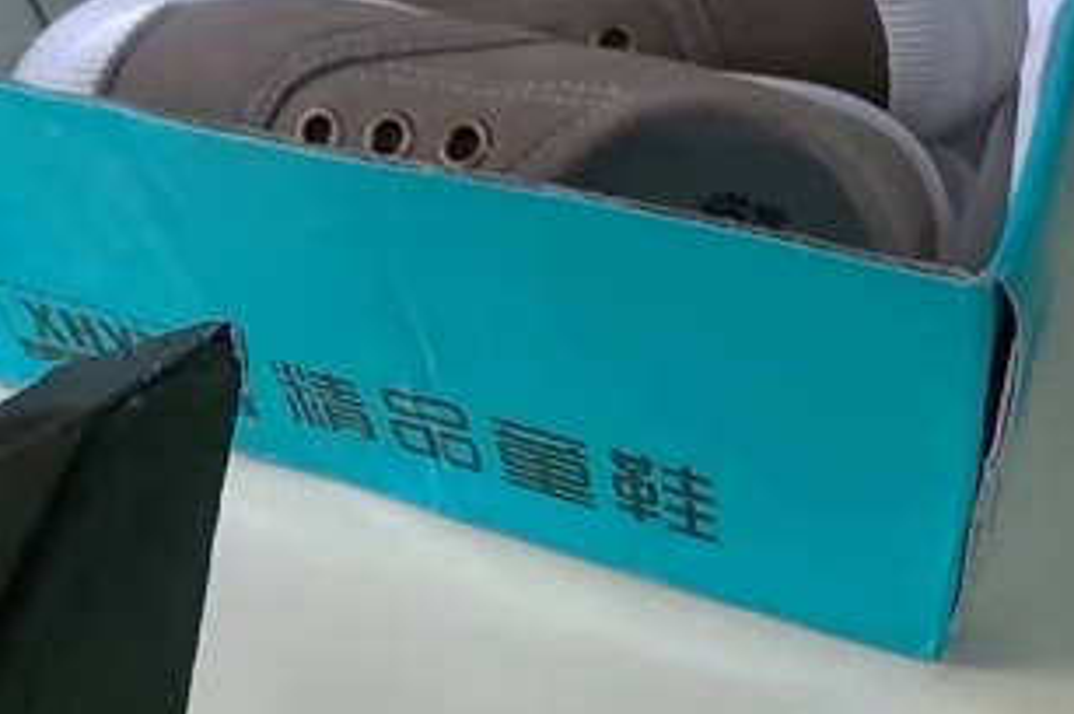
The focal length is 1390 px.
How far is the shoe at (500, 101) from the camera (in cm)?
21.1
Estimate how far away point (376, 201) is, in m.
0.162
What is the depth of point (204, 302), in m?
0.194
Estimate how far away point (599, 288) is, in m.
0.158
